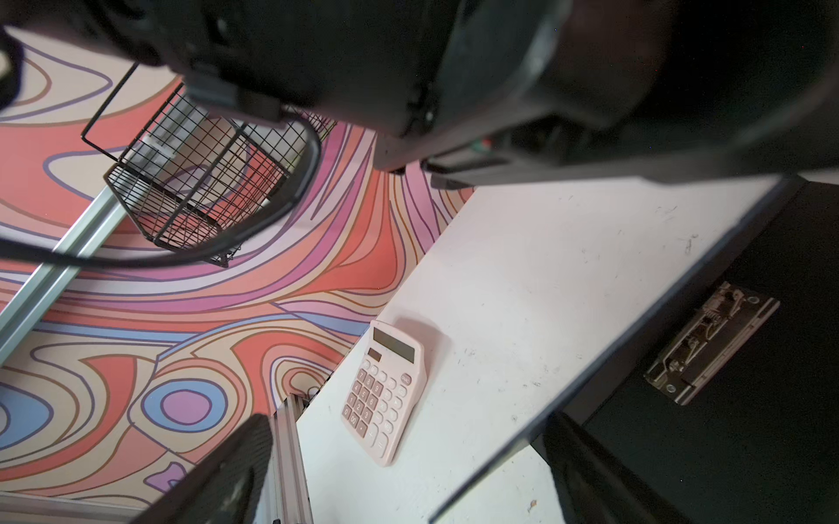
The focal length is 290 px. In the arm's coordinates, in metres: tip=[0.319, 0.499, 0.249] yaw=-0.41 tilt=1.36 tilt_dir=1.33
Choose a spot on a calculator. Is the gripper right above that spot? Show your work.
Calculator: pixel (389, 384)
Where the gripper would land: below the image
Error right in the image ~ -0.181 m
Error up in the image ~ 0.148 m
Image right, in the arm's axes = (cos(yaw), sin(yaw)) = (cos(-0.41), sin(-0.41)) = (0.917, -0.399)
Image up, in the arm's axes = (-sin(yaw), cos(yaw)) = (0.399, 0.917)
Move = error right * image right + error up * image up = -0.181 * (0.917, -0.399) + 0.148 * (0.399, 0.917) = (-0.107, 0.208) m
Goal = tip + move = (0.319, 0.499) + (-0.107, 0.208) = (0.212, 0.707) m
Length of the move = sqrt((-0.107)**2 + 0.208**2) = 0.234 m
Lined up (within 0.02 m)? 0.234 >= 0.02, so no
